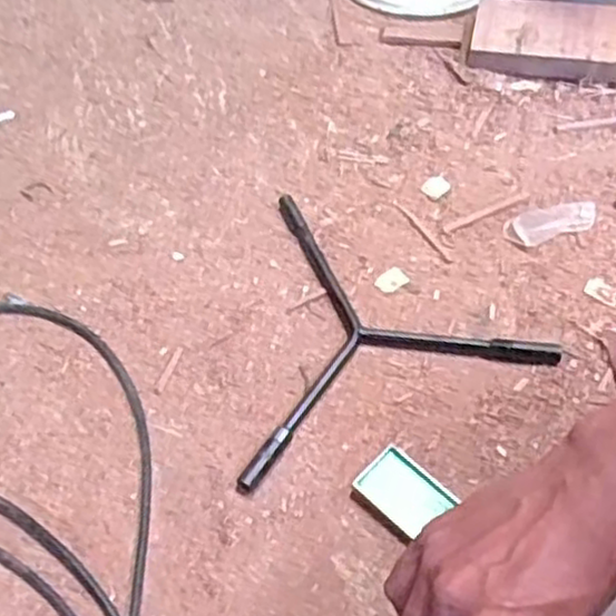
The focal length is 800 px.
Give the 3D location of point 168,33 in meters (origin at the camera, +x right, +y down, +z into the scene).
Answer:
(-0.140, -0.275, 0.814)

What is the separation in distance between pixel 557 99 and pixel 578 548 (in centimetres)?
51.5

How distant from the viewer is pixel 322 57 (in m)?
0.786

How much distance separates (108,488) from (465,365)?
10.36 inches

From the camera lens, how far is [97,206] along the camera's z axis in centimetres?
68.3

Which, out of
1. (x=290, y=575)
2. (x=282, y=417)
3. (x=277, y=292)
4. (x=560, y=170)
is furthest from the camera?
(x=560, y=170)

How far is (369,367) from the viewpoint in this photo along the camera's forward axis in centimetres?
58.0

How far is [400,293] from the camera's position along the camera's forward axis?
620mm

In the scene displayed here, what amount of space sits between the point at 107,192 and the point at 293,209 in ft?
0.538

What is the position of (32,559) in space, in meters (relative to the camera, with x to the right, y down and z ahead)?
(-0.174, 0.159, 0.507)

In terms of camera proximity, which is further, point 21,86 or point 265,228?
point 21,86

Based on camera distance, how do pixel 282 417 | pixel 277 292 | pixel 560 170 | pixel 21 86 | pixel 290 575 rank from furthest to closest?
pixel 21 86, pixel 560 170, pixel 277 292, pixel 282 417, pixel 290 575

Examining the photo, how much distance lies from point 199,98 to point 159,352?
0.924 ft

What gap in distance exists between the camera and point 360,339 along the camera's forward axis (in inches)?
23.26

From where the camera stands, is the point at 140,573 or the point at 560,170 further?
the point at 560,170

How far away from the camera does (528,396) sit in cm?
56.3

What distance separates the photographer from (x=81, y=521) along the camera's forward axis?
1.711ft

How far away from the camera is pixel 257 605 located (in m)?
0.490

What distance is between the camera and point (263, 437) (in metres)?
0.550

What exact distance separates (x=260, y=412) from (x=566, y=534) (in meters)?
0.272

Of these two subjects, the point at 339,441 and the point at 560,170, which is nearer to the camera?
the point at 339,441

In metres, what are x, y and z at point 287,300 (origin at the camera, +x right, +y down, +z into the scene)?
(-0.015, -0.006, 0.619)

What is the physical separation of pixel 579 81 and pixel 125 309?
0.461 m
